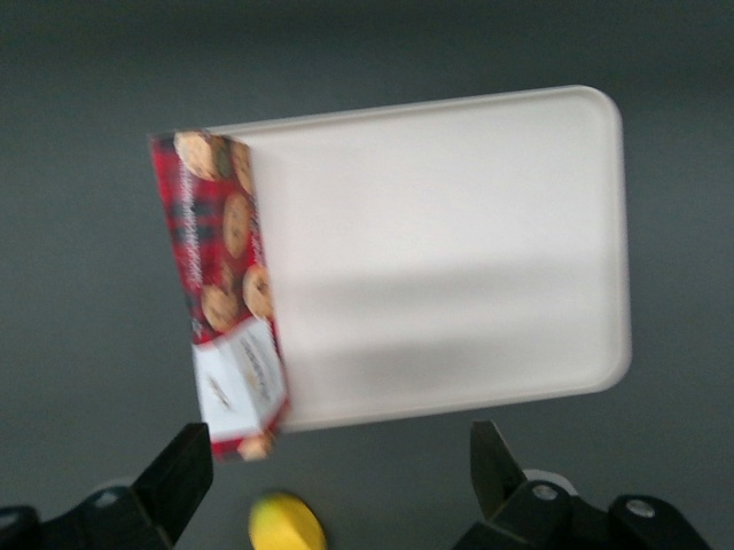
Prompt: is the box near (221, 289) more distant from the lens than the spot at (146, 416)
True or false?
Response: False.

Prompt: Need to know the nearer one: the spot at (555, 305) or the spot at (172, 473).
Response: spot at (172, 473)

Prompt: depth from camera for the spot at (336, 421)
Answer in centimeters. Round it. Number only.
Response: 40

